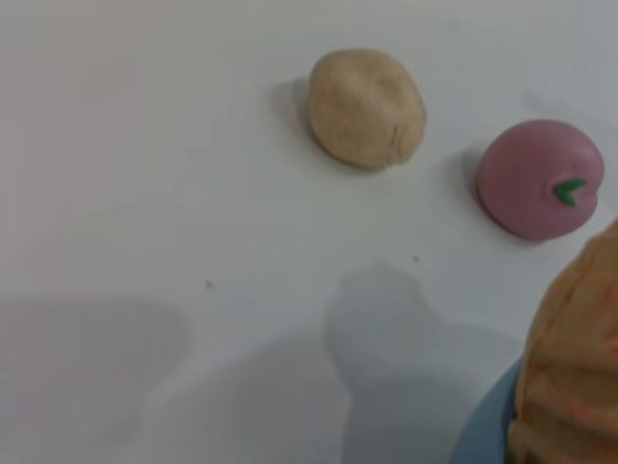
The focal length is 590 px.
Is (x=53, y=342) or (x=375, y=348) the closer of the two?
(x=53, y=342)

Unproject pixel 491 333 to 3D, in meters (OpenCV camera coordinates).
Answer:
(0.093, 0.048, 0.290)

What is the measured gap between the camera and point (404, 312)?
27.5cm

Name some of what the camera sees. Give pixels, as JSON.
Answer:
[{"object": "bread", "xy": [572, 367]}, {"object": "bowl", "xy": [488, 425]}]

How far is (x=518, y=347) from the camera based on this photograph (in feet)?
0.956

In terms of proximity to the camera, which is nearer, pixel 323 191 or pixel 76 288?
pixel 76 288

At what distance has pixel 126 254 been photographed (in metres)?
0.236

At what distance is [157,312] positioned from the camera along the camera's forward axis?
22.8 centimetres

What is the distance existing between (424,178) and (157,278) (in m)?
0.164

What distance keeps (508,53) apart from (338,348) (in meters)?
0.293

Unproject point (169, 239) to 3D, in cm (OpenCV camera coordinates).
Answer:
(-5.6, 0.2, 24.7)

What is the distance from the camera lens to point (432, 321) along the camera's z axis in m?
0.279

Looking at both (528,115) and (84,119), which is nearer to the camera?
(84,119)

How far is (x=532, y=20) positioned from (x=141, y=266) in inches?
15.48

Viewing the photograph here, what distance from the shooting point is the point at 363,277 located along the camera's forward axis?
276mm

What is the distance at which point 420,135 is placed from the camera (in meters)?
0.298

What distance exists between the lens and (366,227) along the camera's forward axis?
0.962 ft

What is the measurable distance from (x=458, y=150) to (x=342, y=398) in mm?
181
